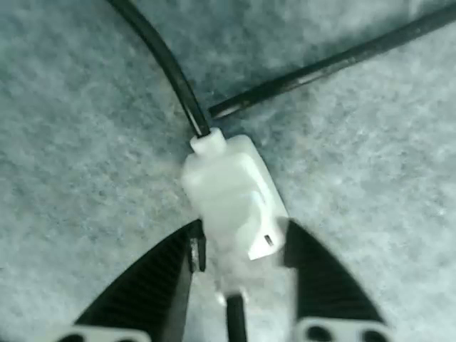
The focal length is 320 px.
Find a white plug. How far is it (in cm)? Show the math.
Location: (229, 185)
Edges: (204, 137), (264, 256)
Apparent size = √((264 − 204)² + (256 − 137)²) = 133 px
True size ≈ 4.9 cm
Depth = focal length × true size ÷ apparent size = 320 × 4.9 ÷ 133 = 11.8 cm
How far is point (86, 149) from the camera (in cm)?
12.7
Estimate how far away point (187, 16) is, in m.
0.099
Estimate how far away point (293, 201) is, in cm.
13.7
